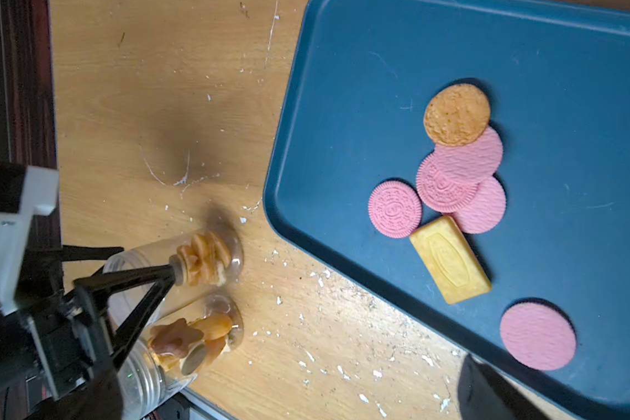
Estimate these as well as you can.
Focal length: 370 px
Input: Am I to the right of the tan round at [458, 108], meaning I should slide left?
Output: Nope
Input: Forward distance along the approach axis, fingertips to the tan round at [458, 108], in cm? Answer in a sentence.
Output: The tan round at [458, 108] lies ahead of the gripper tips, along the gripper axis, by 18.8 centimeters.
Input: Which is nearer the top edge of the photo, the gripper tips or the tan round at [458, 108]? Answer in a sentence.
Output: The tan round at [458, 108] is closer to the top edge than the gripper tips.
